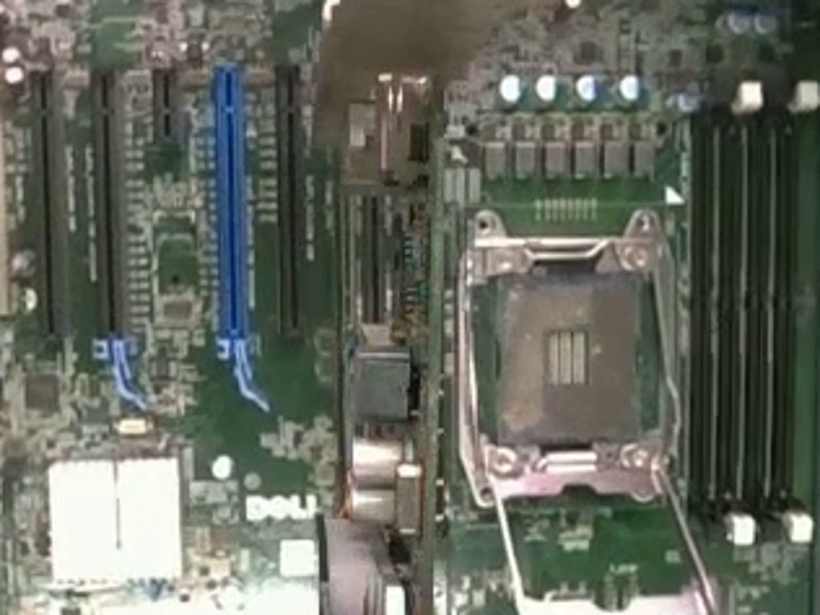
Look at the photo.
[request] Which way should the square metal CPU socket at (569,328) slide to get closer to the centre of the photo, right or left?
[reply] Left.
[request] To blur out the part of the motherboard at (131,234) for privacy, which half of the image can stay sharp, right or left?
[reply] Right.
